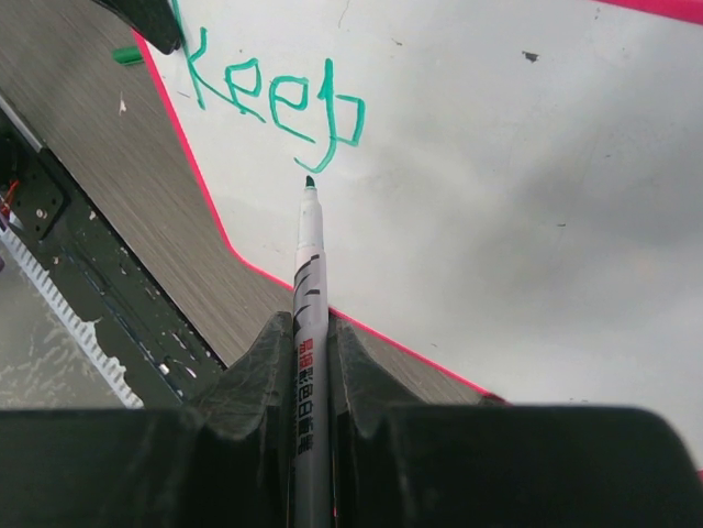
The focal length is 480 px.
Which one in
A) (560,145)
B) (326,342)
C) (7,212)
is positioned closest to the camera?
(326,342)

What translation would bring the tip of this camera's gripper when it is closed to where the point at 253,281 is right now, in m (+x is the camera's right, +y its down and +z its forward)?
(-0.077, -0.004, 0.278)

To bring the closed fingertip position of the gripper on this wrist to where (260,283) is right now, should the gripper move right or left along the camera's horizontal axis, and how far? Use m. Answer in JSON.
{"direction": "left", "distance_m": 0.070}

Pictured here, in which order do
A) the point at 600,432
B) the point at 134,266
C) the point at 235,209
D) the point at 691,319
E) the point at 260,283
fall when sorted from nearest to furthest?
the point at 600,432 → the point at 691,319 → the point at 235,209 → the point at 260,283 → the point at 134,266

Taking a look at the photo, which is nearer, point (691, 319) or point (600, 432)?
point (600, 432)

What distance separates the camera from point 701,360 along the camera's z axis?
189 millimetres

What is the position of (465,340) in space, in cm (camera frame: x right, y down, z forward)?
(6.9, 4.6, 29.2)

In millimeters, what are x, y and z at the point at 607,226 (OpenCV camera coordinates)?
(86, -13, 165)

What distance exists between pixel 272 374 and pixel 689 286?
0.15m

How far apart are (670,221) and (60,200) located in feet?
1.75

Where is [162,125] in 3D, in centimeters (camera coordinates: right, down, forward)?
(-18.2, -13.2, 44.6)

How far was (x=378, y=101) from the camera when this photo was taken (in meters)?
0.18

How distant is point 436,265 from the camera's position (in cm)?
24.7

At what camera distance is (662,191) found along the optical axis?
0.474 ft

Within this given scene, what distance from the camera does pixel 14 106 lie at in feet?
1.69

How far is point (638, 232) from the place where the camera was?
6.31 inches

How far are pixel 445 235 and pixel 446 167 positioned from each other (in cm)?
4.4

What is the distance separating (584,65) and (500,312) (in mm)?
142

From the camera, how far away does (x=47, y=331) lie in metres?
0.52

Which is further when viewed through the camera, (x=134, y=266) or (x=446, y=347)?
(x=134, y=266)

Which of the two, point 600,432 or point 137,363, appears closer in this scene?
point 600,432

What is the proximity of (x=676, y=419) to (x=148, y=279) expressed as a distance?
43.3 cm

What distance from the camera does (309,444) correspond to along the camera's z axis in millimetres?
95

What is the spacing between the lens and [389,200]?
226mm

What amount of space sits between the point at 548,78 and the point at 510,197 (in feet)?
0.17

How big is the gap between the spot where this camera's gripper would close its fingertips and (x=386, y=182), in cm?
9.3

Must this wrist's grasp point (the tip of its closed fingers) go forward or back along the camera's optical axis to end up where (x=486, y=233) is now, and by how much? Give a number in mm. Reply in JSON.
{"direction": "forward", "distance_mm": 57}
